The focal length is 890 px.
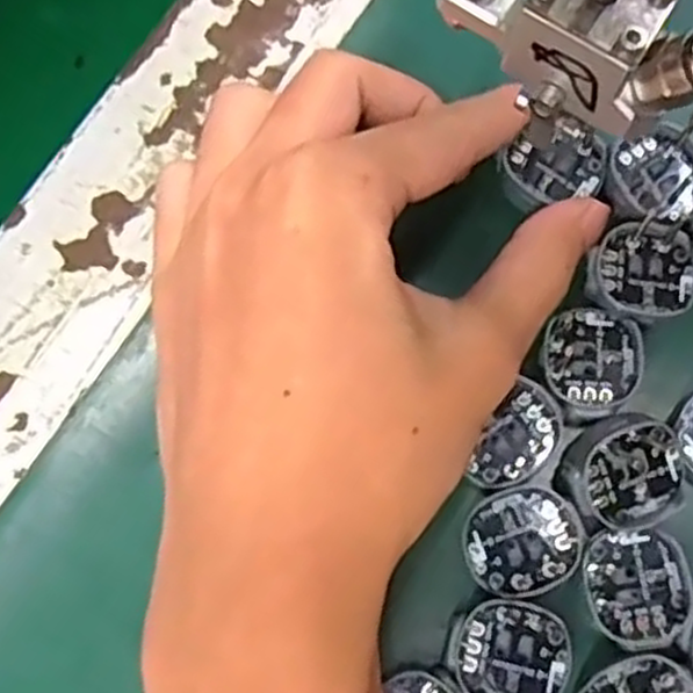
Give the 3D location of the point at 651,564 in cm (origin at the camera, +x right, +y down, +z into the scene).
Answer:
(7.3, 5.2, 20.8)

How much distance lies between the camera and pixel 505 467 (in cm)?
21.6

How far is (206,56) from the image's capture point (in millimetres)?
261

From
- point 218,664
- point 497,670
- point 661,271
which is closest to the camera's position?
point 218,664

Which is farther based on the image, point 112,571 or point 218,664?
point 112,571

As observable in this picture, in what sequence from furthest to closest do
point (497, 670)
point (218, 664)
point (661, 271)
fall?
point (661, 271) → point (497, 670) → point (218, 664)

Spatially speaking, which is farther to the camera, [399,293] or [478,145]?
[478,145]

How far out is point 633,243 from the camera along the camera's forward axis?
228mm

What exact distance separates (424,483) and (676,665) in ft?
0.250

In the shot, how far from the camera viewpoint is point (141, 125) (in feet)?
0.843

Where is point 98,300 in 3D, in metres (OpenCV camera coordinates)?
(-0.066, -0.012, 0.245)

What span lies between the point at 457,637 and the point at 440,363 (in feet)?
0.223

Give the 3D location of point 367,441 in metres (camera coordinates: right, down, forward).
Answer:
(0.004, 0.019, 0.179)

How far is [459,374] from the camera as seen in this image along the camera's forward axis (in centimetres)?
18.9

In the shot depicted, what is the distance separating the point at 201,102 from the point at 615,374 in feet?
0.453

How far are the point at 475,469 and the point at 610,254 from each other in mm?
66

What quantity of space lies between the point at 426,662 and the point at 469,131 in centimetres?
12.7

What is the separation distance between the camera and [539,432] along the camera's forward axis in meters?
0.218

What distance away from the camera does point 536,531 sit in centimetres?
21.3

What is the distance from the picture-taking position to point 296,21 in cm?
26.2

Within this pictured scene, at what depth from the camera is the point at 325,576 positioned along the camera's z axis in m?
0.171

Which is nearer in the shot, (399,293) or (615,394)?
(399,293)
